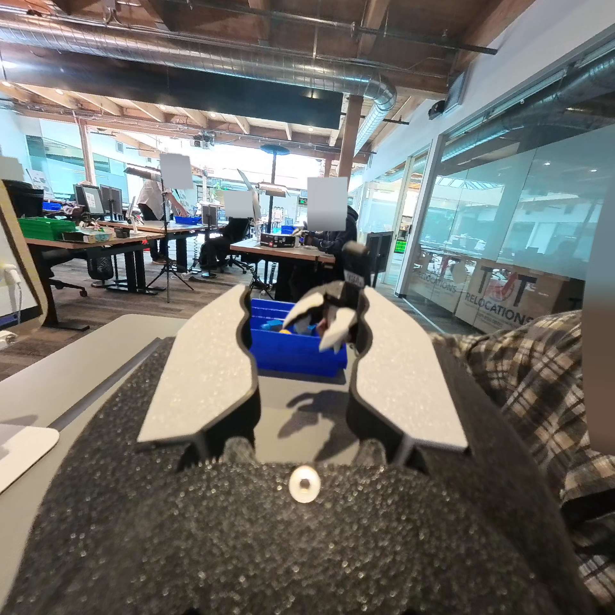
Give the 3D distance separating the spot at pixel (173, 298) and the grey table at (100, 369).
2.80 m
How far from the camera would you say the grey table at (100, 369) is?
0.52 m
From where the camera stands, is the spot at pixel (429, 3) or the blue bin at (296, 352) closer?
the blue bin at (296, 352)
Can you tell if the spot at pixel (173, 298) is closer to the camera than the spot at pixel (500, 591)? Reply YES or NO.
NO
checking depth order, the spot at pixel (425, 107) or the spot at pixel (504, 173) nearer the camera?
the spot at pixel (504, 173)
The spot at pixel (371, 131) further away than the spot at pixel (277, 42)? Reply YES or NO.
YES
